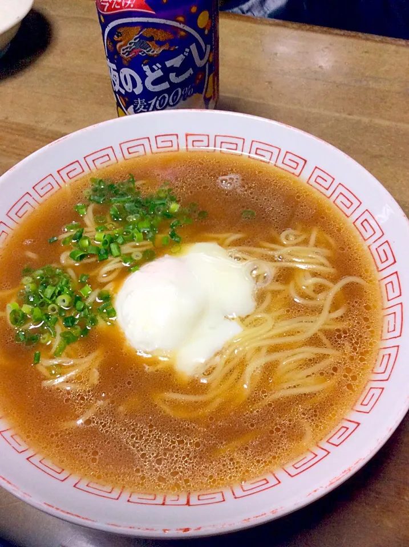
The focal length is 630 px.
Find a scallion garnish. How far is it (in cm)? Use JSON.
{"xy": [55, 309], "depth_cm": 30.9}
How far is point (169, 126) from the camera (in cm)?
36.0
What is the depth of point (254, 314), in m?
0.309
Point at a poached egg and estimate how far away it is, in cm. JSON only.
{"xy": [186, 305], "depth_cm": 30.1}
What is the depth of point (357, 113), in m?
0.404
